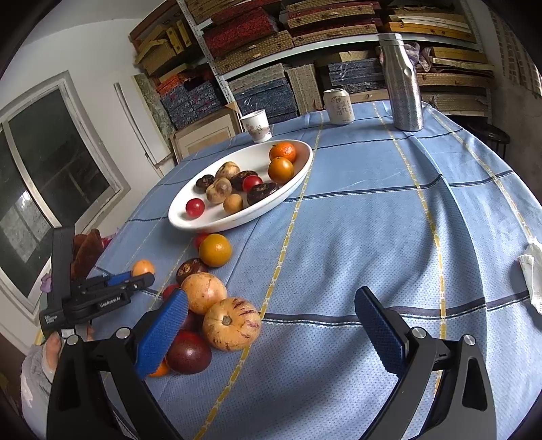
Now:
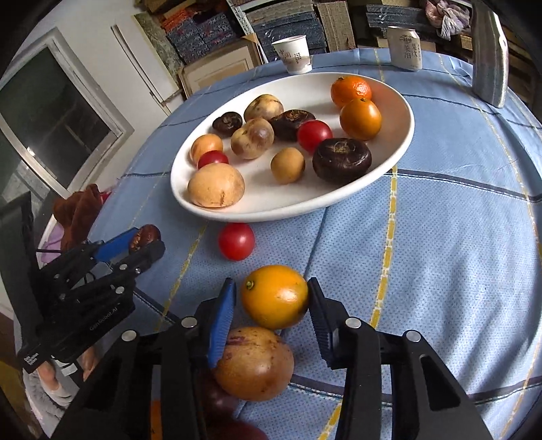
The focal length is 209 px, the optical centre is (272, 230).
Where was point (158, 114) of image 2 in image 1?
[152, 176]
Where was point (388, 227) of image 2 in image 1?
[289, 227]
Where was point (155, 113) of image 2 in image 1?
[149, 175]
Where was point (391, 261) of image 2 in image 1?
[289, 242]
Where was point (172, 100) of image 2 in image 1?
[165, 163]
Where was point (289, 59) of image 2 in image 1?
[253, 131]
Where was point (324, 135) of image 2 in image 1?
[256, 184]
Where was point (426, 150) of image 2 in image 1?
[328, 181]
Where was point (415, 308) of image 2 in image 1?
[302, 263]
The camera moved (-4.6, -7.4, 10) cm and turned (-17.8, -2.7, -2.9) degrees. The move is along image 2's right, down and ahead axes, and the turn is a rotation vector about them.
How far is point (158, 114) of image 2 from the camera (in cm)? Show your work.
In image 1: (152, 176)
Lens distortion: too large to triangulate
Estimated depth ≈ 112.8 cm
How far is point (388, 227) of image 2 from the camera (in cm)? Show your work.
In image 1: (289, 227)
Lens distortion: too large to triangulate
Estimated depth ≈ 12.7 cm
